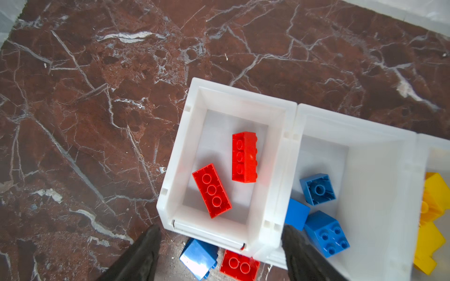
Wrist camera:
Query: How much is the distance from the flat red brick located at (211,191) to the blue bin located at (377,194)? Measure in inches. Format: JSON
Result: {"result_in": 7.5}
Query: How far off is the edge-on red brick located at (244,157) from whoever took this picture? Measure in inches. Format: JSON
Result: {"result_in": 8.4}
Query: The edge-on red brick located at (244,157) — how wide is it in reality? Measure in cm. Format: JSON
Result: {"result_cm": 3.5}
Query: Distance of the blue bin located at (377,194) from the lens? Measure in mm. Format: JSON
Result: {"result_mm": 175}
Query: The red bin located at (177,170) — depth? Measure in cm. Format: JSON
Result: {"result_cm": 17.7}
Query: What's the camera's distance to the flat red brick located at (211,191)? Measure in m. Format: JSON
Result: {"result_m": 0.221}
